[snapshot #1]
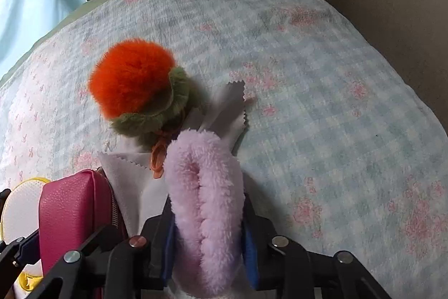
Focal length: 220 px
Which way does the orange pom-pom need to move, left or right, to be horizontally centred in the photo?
right
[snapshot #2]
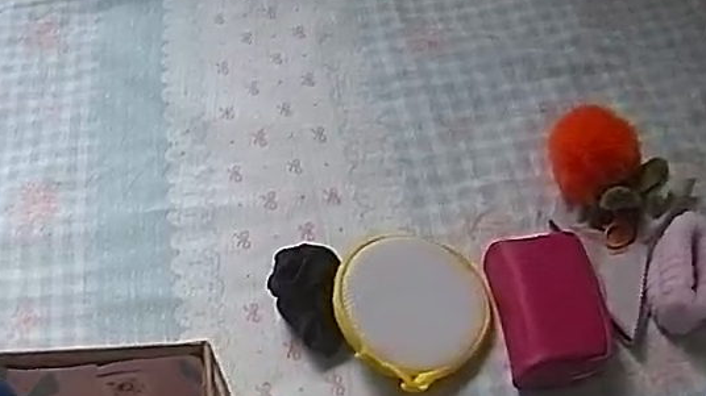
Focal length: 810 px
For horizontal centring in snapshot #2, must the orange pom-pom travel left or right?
left
